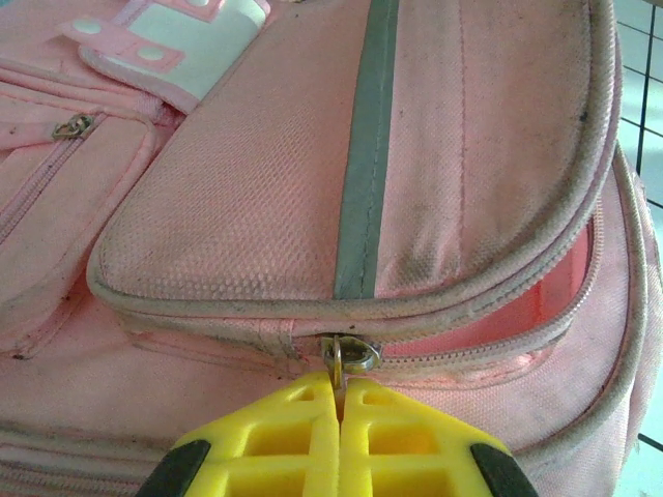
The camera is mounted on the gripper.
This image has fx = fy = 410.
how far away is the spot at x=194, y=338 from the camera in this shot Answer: approximately 11.5 cm
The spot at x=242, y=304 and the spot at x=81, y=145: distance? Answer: approximately 12.5 cm
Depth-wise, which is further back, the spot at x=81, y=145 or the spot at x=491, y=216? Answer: the spot at x=81, y=145
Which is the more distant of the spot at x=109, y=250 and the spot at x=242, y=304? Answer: the spot at x=109, y=250
